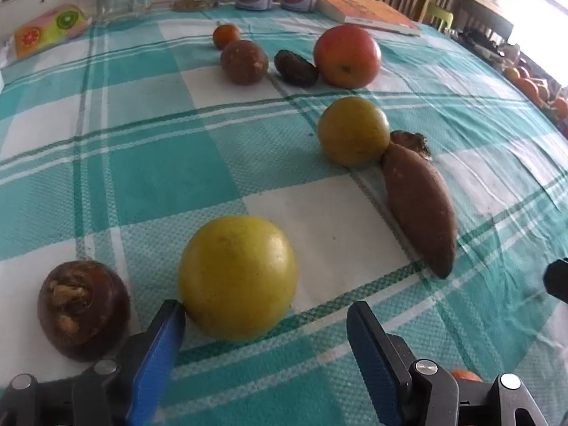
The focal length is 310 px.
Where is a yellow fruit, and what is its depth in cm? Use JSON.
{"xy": [239, 272], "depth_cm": 10.8}
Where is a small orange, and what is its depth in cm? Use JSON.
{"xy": [225, 33], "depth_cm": 29.5}
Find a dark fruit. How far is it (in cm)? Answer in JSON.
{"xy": [297, 72], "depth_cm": 26.1}
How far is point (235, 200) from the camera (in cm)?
18.1
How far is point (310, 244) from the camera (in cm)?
16.8
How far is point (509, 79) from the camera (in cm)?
58.8
